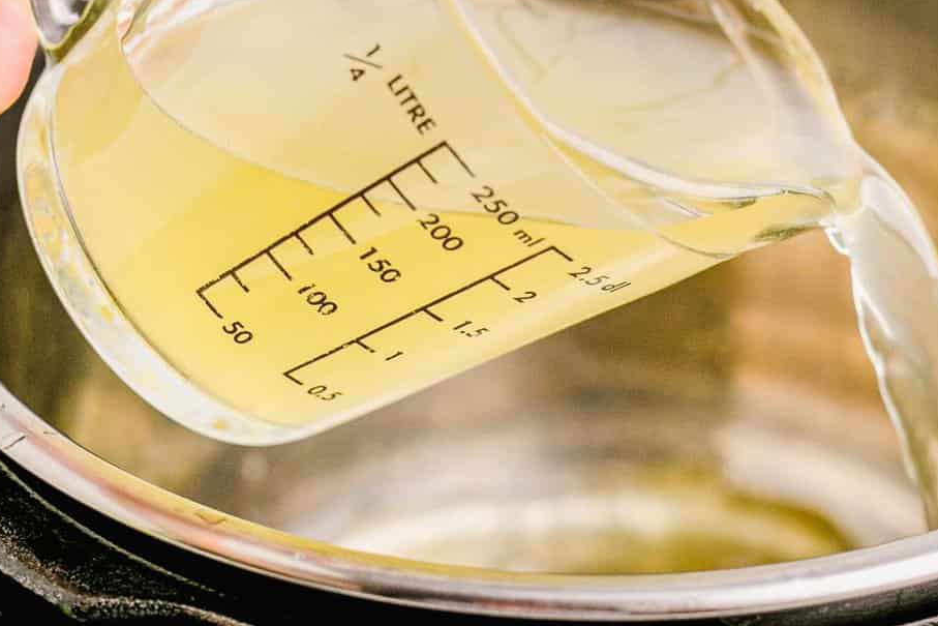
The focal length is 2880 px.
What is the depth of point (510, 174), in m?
0.364
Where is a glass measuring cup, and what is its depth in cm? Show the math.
Position in the image: (399, 98)
Edges: (27, 190), (779, 7)
Apparent size = sqrt((779 - 27)^2 + (190 - 7)^2) = 774 px
Actual size: about 10.3 cm
Distance from the camera = focal length * actual size / apparent size = 2880 * 10.3 / 774 = 38.3 cm
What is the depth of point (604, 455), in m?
0.528
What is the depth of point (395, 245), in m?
0.372
